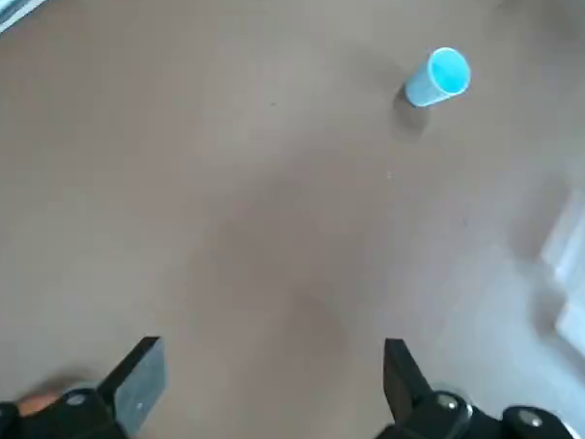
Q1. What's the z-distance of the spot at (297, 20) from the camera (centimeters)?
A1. 61.6 cm

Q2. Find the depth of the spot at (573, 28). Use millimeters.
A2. 843 mm

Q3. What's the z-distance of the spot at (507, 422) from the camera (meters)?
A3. 0.091 m

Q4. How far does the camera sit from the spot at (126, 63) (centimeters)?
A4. 52.1 cm

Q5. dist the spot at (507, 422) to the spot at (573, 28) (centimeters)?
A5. 106.9 cm

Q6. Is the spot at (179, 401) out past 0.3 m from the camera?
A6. yes

